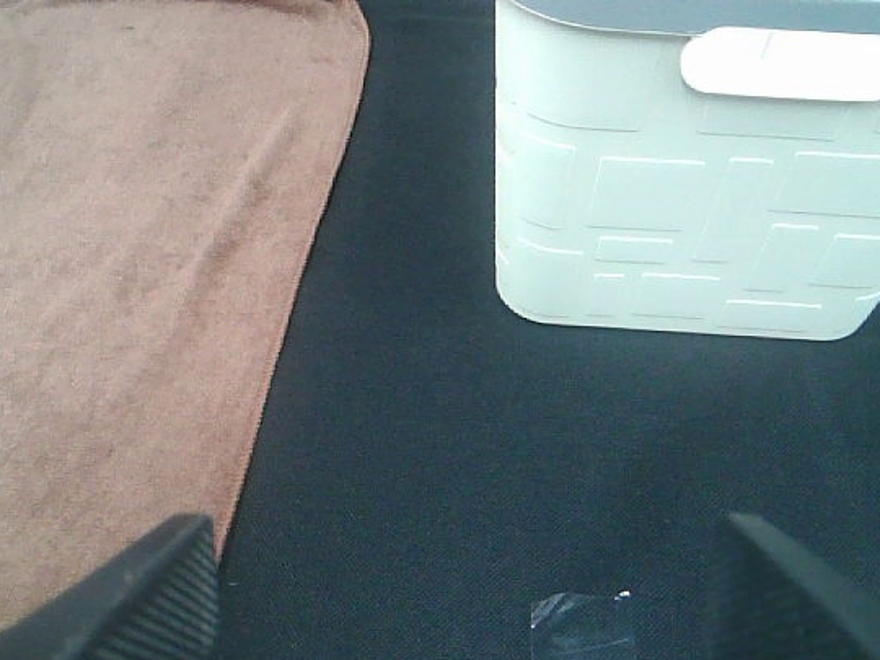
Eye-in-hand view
Input: Teleop check — nudging the hand 0.2 m forward, would it still be short of the towel at [105, 277]? Return a boolean.
Output: true
Input: Would you say the towel at [105, 277] is left or right of the gripper? Reply in plain English.
Output: It's left for the towel at [105, 277].
